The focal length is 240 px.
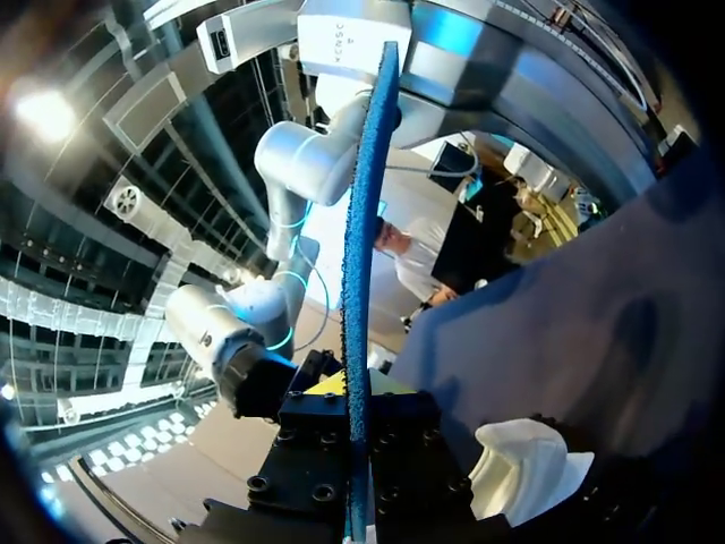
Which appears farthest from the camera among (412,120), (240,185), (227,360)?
(240,185)

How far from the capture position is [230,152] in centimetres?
422.4

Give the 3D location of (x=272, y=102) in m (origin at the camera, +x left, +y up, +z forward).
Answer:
(2.232, 4.411, 4.559)

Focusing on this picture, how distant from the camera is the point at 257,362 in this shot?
18.8cm

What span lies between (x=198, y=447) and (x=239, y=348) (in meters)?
2.486

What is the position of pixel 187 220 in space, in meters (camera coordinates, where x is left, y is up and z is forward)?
(4.174, 1.370, 4.549)

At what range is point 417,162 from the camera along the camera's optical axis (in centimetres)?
256.6

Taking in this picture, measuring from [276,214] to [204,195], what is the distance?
610.1 cm

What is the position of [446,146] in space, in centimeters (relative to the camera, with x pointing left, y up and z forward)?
(-83.8, 127.3, 198.0)

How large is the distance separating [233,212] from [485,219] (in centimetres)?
648.3

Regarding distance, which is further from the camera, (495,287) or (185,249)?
(185,249)

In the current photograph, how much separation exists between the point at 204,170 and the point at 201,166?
0.163m

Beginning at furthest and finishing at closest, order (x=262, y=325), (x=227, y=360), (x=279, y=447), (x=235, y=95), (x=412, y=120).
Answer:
(x=235, y=95)
(x=412, y=120)
(x=262, y=325)
(x=227, y=360)
(x=279, y=447)

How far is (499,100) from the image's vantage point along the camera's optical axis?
360 millimetres

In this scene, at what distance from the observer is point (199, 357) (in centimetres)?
24.0

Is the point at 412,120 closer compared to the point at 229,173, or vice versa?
the point at 412,120

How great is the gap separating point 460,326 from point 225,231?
7.015 metres

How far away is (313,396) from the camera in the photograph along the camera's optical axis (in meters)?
0.079

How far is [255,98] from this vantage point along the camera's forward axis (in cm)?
411.6

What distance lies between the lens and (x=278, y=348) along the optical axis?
15.42 inches

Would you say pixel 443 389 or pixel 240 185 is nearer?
pixel 443 389

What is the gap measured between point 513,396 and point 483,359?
0.133 m

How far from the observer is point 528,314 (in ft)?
1.045
